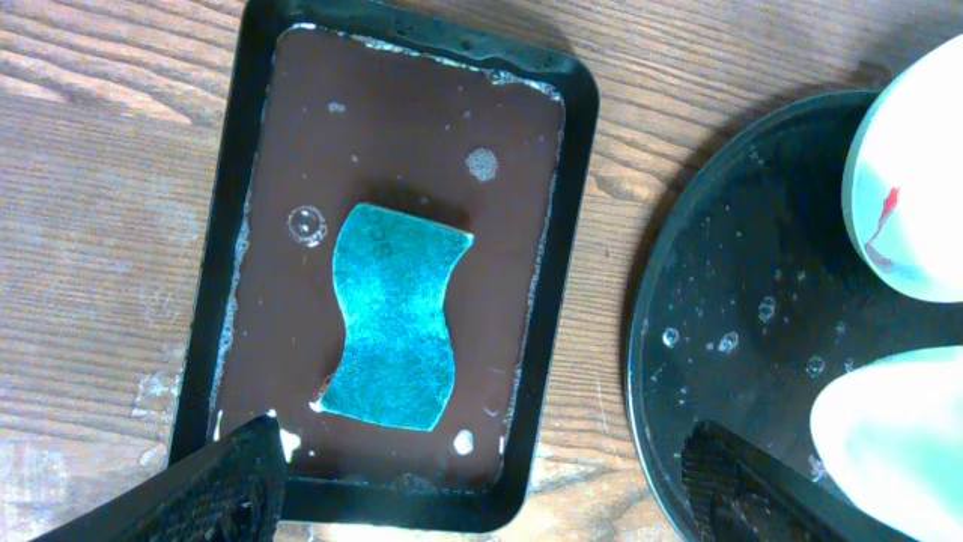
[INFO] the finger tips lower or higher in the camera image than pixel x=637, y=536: Higher
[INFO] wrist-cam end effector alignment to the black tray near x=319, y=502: Left by 9 cm / down by 17 cm
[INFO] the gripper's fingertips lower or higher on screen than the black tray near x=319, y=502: Higher
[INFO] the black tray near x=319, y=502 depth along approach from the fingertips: 12 cm
